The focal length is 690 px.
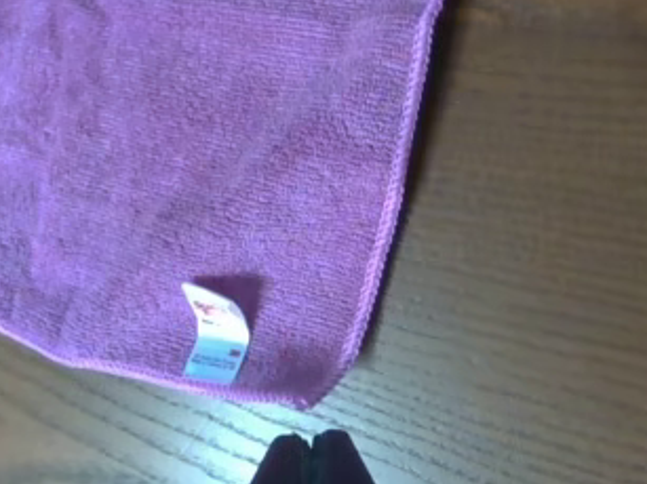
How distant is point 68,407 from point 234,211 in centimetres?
10.7

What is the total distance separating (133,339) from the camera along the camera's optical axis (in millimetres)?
248

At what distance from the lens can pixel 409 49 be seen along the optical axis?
0.673 ft

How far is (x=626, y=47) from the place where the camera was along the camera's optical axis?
0.194 metres

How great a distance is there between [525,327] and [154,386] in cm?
13.3

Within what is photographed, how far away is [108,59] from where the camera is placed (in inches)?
9.89

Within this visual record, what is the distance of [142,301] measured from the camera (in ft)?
0.810

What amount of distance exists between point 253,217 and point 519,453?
0.111 meters

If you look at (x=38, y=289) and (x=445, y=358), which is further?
(x=38, y=289)

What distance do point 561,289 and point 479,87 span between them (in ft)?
0.213

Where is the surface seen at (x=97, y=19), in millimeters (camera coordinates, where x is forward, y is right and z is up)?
(252, -85, 84)

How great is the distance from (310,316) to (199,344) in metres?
0.043

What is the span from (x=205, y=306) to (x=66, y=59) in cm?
11.1

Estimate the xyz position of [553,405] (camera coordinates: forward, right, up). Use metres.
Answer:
(0.203, 0.067, -0.048)

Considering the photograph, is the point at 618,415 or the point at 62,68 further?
the point at 62,68

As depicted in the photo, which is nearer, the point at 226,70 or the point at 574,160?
the point at 574,160

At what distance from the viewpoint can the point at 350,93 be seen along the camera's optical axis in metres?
0.214

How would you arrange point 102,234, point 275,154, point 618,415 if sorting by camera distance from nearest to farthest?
point 618,415, point 275,154, point 102,234

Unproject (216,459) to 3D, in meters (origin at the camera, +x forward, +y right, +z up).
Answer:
(0.242, -0.038, -0.077)

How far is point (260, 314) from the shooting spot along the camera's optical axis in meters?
0.232

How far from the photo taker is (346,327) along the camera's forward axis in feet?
0.729

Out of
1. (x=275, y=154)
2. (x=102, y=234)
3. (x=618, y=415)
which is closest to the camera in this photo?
(x=618, y=415)

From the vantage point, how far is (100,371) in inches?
10.19
